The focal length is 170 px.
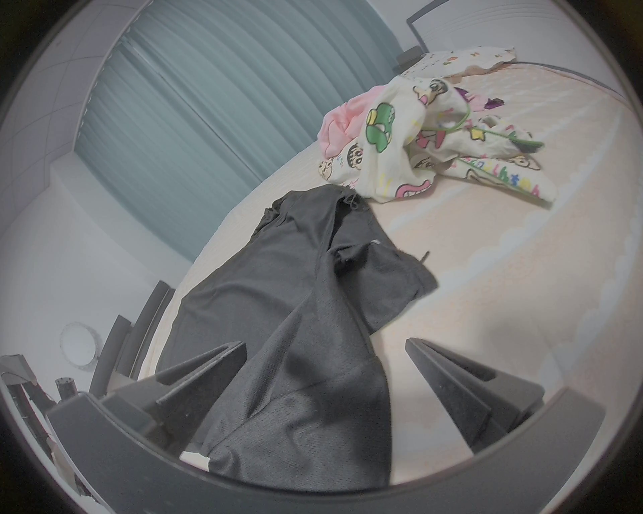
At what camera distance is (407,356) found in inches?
3.41

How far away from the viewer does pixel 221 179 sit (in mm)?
1460

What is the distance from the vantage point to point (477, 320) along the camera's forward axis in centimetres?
7.3

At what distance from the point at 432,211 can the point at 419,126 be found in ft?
0.245

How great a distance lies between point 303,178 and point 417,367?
492mm

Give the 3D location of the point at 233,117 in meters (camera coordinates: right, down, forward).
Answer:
(-0.740, -1.169, 1.105)

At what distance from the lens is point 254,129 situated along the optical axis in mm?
1196

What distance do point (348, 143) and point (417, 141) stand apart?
0.114 meters

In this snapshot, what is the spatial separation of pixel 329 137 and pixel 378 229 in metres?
0.178

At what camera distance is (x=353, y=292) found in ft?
0.427

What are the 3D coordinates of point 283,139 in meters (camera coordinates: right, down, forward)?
(-0.320, -0.998, 1.273)

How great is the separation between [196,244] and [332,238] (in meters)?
2.432

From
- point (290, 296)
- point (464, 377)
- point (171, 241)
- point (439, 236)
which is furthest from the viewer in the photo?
point (171, 241)

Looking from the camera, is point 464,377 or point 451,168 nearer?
point 464,377

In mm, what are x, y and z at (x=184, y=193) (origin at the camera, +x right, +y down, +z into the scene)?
(-1479, -691, 1499)

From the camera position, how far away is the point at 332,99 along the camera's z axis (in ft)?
3.570

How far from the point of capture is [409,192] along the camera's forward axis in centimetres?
15.5

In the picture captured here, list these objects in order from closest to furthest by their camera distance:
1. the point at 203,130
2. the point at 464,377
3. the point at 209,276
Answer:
the point at 464,377 → the point at 209,276 → the point at 203,130

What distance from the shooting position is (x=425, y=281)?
105mm

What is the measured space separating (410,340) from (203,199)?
209.0 cm

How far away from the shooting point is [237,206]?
121.0 cm

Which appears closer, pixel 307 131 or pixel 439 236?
pixel 439 236

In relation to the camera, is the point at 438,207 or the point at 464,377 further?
the point at 438,207
